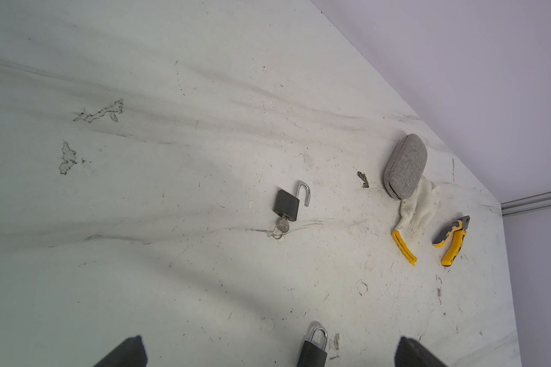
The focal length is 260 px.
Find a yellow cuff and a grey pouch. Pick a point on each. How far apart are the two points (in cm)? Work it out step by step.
Yellow cuff: pixel (397, 235), depth ≈ 43.6 cm
Grey pouch: pixel (407, 163), depth ≈ 45.9 cm
Offset in the image plane ≈ 12.1 cm
Depth offset = 45.9 - 43.6 = 2.3 cm
Total distance = √(offset in the image plane² + depth offset²) = √(12.1² + 2.3²) = 12.3 cm
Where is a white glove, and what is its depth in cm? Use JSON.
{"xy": [420, 208], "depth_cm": 48.3}
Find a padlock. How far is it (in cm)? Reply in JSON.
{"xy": [311, 362], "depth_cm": 28.4}
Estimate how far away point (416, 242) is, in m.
0.45
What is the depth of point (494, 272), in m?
0.63
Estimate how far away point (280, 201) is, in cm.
31.6
